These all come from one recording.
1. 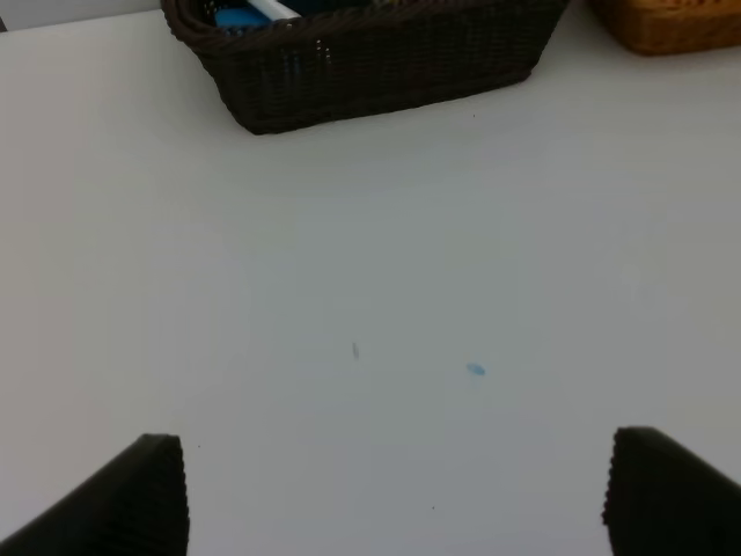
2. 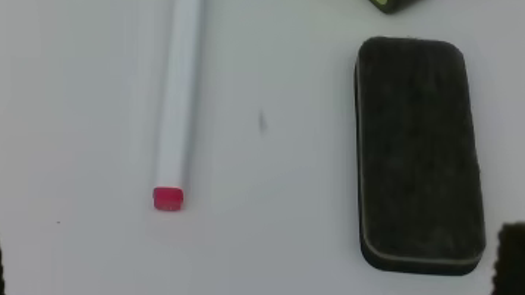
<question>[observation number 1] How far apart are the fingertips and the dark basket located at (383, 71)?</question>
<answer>411 millimetres</answer>
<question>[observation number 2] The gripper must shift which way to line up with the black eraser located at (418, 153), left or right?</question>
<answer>right</answer>
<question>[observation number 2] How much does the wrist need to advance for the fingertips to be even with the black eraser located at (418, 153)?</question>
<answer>230 millimetres</answer>
